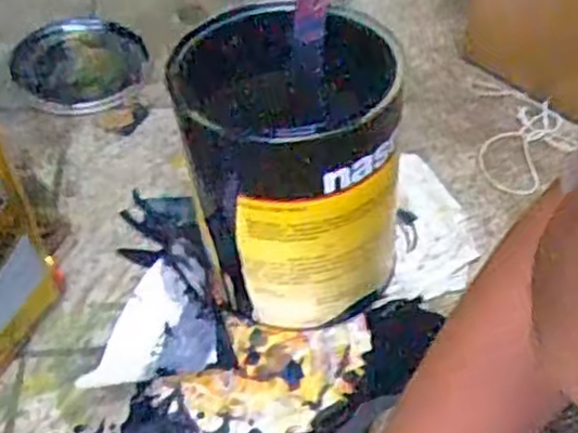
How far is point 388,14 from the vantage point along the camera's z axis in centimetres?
96.7

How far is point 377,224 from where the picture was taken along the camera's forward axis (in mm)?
580

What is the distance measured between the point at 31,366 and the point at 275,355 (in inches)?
7.90

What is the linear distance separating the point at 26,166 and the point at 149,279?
0.251 metres

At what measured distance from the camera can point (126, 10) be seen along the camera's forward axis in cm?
119.5

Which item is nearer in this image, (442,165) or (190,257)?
(190,257)

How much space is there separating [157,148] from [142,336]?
0.915ft

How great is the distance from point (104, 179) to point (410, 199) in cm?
30.0

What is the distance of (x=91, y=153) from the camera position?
2.617 ft

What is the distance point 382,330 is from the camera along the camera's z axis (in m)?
0.646

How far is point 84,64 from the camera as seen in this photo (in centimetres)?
89.5

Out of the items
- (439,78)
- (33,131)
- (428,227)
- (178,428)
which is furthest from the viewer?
(439,78)

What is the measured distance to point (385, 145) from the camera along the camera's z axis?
1.752 ft

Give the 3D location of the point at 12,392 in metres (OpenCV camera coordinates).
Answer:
(-0.219, 0.140, 0.625)

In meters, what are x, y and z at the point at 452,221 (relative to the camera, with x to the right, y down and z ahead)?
(0.154, 0.005, 0.721)

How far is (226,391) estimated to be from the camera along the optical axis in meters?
0.603

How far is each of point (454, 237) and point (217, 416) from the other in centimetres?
26.9

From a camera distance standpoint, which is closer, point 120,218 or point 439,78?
point 120,218

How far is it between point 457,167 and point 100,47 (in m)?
0.420

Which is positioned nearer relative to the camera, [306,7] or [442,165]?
[306,7]

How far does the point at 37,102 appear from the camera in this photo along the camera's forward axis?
830 mm

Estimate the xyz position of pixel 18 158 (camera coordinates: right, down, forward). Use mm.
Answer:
(-258, -55, 762)

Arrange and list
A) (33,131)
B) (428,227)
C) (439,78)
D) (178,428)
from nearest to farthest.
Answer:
(178,428), (428,227), (33,131), (439,78)
